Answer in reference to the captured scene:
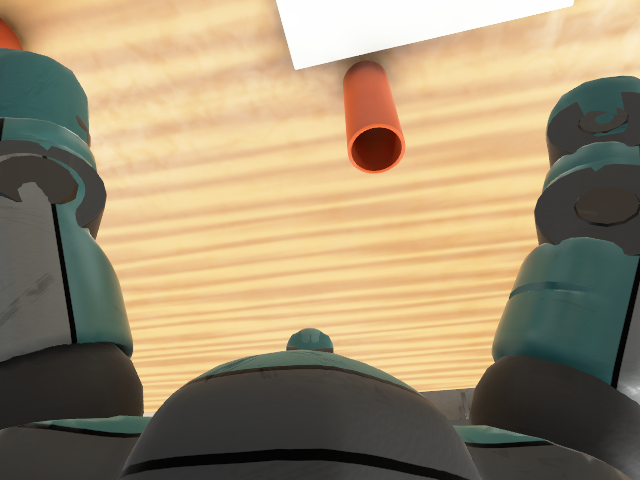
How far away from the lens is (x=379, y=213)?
53.9 centimetres

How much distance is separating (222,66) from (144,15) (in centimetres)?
8.1

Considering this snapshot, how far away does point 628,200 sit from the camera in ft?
0.22

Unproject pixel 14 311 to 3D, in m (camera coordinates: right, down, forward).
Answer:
(-0.044, 0.010, 0.054)

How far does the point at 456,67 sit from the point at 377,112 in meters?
0.15

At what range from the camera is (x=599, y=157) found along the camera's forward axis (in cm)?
7.5

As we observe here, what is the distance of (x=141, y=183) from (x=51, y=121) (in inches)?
18.32

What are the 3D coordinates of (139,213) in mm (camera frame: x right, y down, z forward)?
(-261, -38, 544)

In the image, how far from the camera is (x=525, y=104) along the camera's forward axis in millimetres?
419

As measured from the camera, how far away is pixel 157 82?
406mm

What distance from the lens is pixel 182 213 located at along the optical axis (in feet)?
1.78

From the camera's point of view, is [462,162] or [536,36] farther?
[462,162]

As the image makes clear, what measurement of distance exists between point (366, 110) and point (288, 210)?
0.806 feet

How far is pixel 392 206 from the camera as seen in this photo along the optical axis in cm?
52.9

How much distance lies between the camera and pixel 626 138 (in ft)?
0.25

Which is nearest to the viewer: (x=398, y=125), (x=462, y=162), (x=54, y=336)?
(x=54, y=336)

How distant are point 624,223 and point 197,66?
41.6cm

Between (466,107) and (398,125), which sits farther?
(466,107)

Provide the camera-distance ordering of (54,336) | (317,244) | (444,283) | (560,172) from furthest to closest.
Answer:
(444,283), (317,244), (560,172), (54,336)

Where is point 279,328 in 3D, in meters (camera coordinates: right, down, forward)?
(-0.083, 0.180, 0.766)

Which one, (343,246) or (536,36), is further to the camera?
(343,246)

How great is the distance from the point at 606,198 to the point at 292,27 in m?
0.35

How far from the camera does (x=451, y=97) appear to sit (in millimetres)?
415
